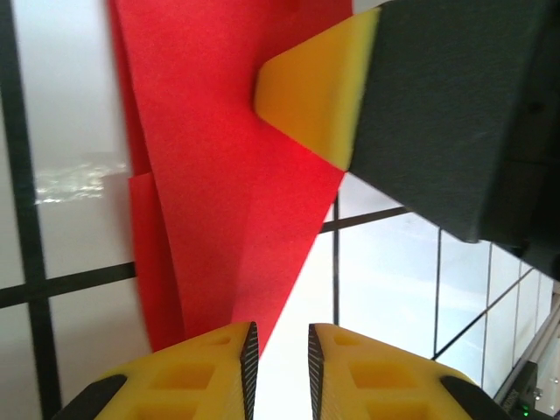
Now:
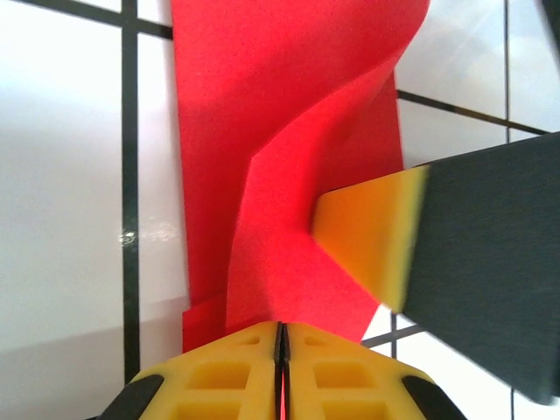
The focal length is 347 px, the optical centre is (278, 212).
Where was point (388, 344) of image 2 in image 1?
[331, 232]
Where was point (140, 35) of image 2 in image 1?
out of view
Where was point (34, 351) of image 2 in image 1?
out of view
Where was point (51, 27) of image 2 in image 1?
out of view
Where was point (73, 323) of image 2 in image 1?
out of view
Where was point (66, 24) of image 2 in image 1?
out of view
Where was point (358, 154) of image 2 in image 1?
[299, 19]
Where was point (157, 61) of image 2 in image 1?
out of view
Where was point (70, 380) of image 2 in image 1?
out of view
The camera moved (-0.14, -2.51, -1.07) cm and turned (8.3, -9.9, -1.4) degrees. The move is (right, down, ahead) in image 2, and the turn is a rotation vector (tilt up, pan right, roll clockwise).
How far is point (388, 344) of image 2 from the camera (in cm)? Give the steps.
Match in image 1: (331, 232)
Lens distortion: small
With the camera's turn undone = (331, 232) rotated by (-8.3, 9.9, 1.4) degrees = (395, 287)
Parallax in y = 287 − 344 = -57 px
Pixels from centre = 287 − 212 = 75 px
Depth = (focal length × move down − pixels from centre × move ahead) ÷ parallax = (347 × (-2.51) − 75 × (-1.07)) ÷ (-57) = (-870.97 − (-80.25)) ÷ (-57) = -790.72 ÷ (-57) = 13.9 cm
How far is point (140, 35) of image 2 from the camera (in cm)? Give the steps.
Match in image 1: out of view, so can't triangulate
Estimated depth ≈ 8.9 cm
